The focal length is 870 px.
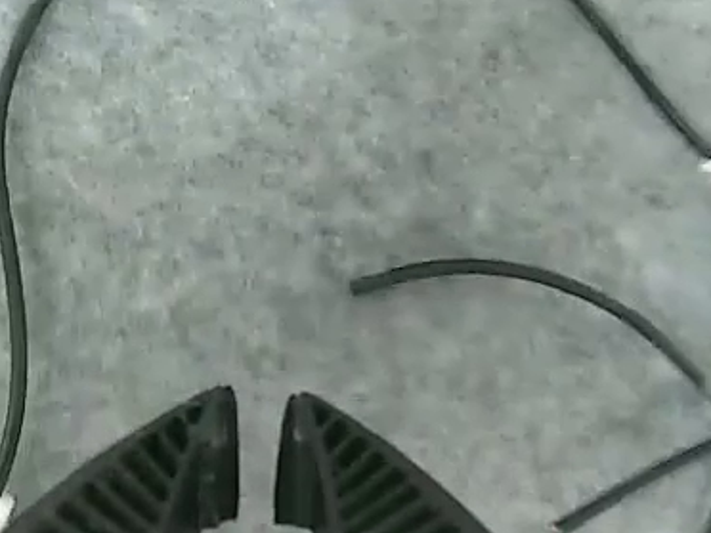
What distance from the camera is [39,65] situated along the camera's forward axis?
18.9cm

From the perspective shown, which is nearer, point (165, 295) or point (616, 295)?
point (165, 295)

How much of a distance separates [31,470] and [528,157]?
0.142 m

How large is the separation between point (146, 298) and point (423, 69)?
0.089m

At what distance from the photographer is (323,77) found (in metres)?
0.210

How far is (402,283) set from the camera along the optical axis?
0.214 metres

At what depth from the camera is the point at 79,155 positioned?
19.1cm

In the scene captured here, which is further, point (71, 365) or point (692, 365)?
point (692, 365)

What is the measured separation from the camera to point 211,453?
0.375 feet

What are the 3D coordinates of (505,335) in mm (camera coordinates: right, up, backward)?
(37, -17, -222)

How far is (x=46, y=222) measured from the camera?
188mm

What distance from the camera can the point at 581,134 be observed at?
0.758ft

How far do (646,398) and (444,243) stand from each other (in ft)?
0.225

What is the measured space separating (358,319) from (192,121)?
2.43 inches

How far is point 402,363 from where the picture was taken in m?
0.213

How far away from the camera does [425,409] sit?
21.5 cm

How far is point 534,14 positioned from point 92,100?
0.114 m

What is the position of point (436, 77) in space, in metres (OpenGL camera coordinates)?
(0.020, 0.047, -0.219)

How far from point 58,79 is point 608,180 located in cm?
14.0

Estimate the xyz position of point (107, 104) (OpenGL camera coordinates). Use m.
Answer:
(-0.056, 0.037, -0.193)
